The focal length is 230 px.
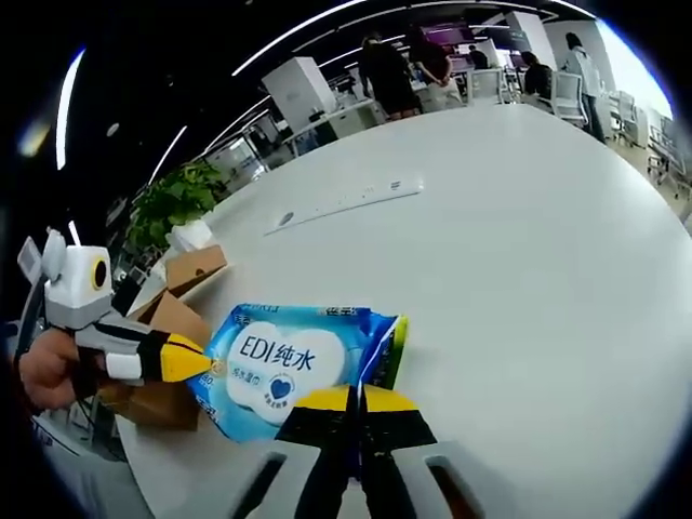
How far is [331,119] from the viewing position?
2527 mm

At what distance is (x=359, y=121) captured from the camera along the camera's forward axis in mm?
2463

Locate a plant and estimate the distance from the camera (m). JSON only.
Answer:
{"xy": [173, 200], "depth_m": 0.478}

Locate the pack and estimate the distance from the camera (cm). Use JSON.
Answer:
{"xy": [297, 359], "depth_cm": 14.0}

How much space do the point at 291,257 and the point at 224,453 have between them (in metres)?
0.26

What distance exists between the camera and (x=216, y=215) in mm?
910

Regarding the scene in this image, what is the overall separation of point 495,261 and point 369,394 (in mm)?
147

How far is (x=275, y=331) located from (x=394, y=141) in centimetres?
53.4

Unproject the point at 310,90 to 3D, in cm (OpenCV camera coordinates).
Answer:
(-98.6, -418.6, 377.3)

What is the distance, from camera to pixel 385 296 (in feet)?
0.63

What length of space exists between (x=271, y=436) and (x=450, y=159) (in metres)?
0.41

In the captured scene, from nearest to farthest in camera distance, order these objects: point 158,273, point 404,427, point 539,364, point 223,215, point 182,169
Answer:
1. point 404,427
2. point 539,364
3. point 182,169
4. point 158,273
5. point 223,215

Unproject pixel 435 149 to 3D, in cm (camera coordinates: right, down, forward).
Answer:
(15.2, -24.1, 36.4)

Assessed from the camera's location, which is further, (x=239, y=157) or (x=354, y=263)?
(x=239, y=157)

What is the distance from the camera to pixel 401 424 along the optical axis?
0.07 metres

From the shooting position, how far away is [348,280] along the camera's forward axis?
0.23 m

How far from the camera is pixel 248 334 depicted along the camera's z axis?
174 mm

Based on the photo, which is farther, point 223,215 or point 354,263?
point 223,215

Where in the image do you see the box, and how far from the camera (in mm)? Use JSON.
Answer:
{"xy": [173, 324], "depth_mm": 213}

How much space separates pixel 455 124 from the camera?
1.431 feet
